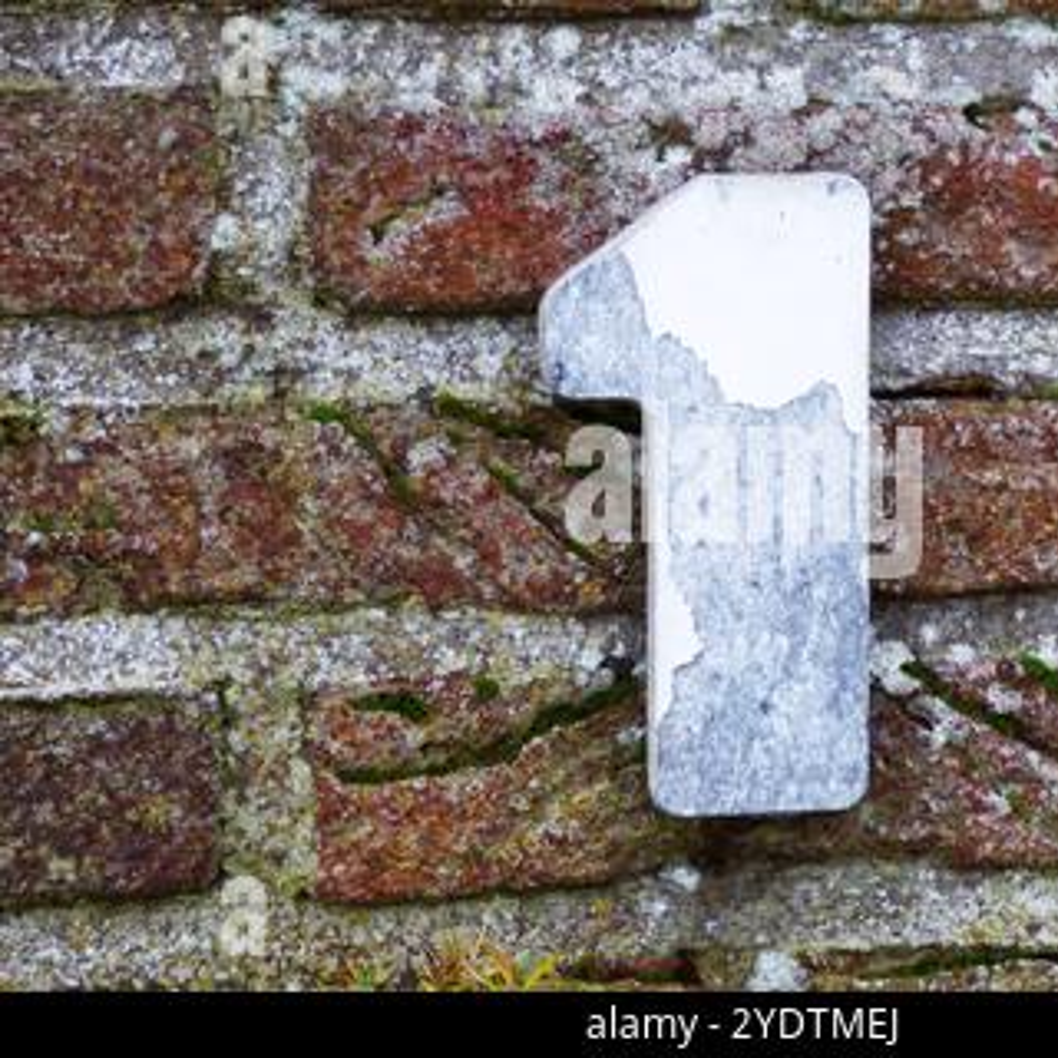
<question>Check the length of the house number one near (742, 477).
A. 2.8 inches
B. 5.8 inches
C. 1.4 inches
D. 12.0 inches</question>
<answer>B</answer>
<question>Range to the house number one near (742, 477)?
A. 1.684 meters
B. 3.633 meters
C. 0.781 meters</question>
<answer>C</answer>
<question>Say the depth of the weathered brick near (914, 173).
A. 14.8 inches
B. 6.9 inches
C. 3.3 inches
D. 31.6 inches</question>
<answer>D</answer>
